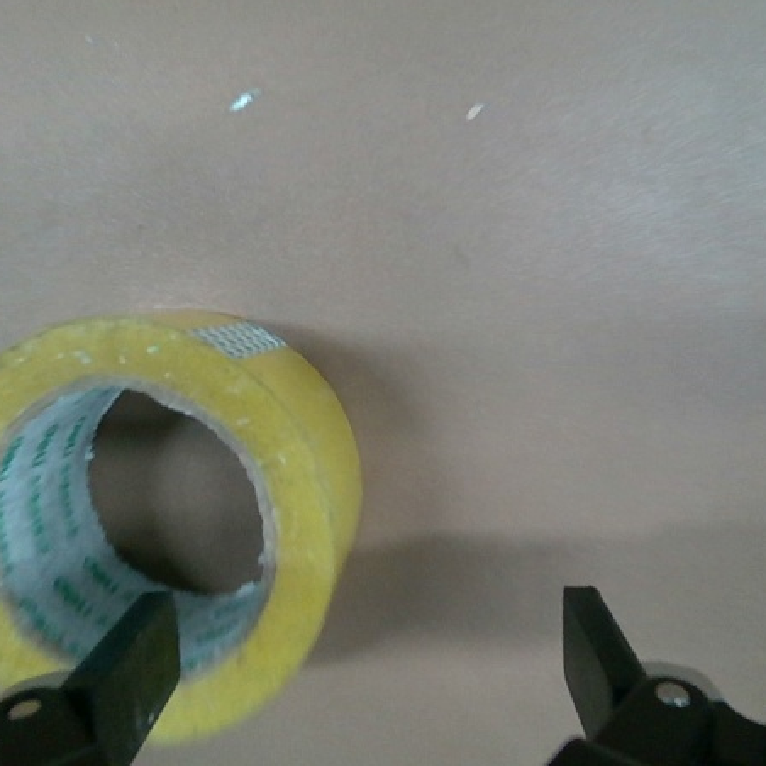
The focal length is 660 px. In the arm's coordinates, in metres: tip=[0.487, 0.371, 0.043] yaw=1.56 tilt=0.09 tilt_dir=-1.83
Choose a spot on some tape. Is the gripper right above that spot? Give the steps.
Tape: pixel (27, 578)
Where the gripper would land: (387, 551)
Gap right in the picture ≈ -0.090 m
Gap up in the picture ≈ 0.004 m
Picture right, in the arm's axes = (cos(yaw), sin(yaw)) = (cos(1.56), sin(1.56)) = (0.011, 1.000)
Picture up, in the arm's axes = (-sin(yaw), cos(yaw)) = (-1.000, 0.011)
Move = gap right · picture right + gap up · picture up = -0.090 · (0.011, 1.000) + 0.004 · (-1.000, 0.011) = (-0.005, -0.090) m
Target = tip + move = (0.487, 0.371) + (-0.005, -0.090) = (0.482, 0.281) m
Length of the move = √((-0.005)² + (-0.090)²) = 0.090 m
Lined up (within 0.02 m)? 0.090 ≥ 0.02, so no
